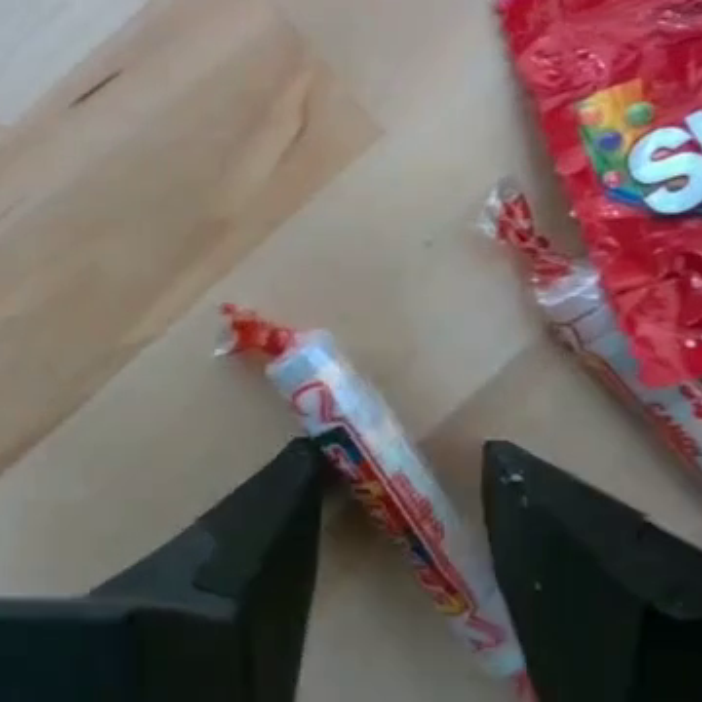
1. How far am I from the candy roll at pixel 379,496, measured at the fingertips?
1.1 cm
